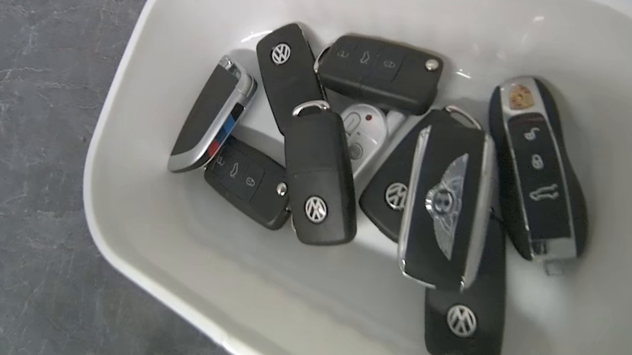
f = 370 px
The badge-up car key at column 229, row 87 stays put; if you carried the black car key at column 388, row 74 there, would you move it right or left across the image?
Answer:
left
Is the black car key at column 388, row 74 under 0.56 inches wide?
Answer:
no
